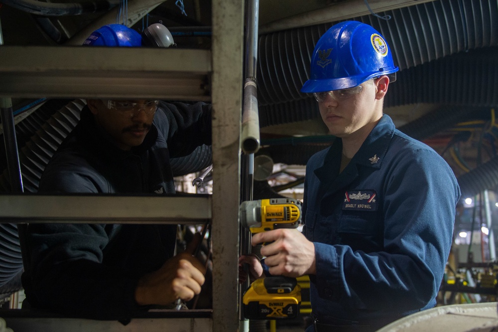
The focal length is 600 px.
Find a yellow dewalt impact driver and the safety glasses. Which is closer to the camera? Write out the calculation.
Yellow dewalt impact driver: pixel (272, 286), depth ≈ 142.1 cm
Safety glasses: pixel (132, 107), depth ≈ 156.5 cm
Depths: 142.1 < 156.5
Closer: yellow dewalt impact driver
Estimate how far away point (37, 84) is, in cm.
116.3
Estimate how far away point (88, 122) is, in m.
1.580
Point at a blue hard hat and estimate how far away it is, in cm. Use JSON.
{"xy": [348, 58], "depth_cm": 164.2}
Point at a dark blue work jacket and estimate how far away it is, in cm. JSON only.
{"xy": [379, 227], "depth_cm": 152.5}
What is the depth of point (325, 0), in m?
2.154
